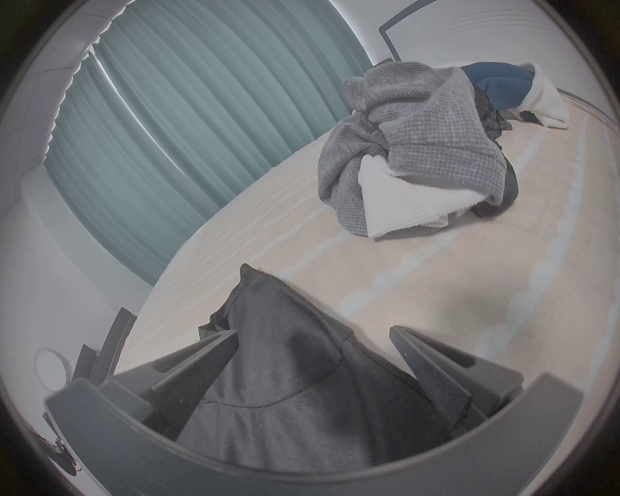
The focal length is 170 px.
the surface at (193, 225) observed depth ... 141.6 cm
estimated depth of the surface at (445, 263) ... 9.8 cm
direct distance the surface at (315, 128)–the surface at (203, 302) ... 133.5 cm
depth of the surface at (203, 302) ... 26.1 cm
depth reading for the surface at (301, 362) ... 10.3 cm
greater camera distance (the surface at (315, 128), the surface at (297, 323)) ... the surface at (315, 128)
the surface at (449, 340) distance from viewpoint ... 6.9 cm
